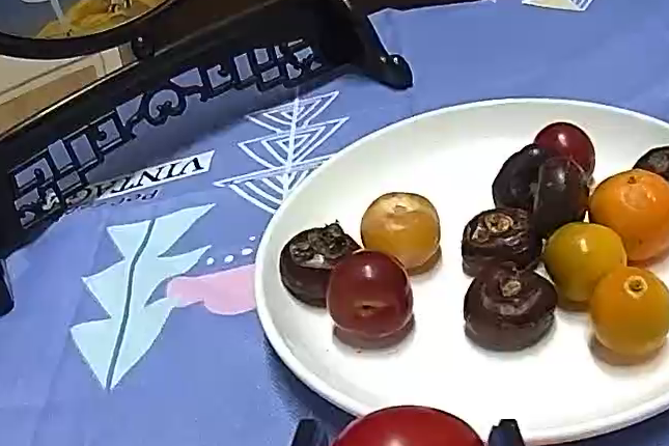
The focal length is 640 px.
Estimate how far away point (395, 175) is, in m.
0.385
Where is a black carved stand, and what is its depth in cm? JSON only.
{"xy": [30, 173], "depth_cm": 44.3}
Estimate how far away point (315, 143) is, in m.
0.481
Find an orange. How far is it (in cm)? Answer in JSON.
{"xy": [635, 202], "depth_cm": 28.4}
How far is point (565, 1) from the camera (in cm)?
62.7
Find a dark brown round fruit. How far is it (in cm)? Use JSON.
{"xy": [497, 234], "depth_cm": 30.7}
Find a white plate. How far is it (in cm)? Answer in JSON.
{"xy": [560, 394], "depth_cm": 25.5}
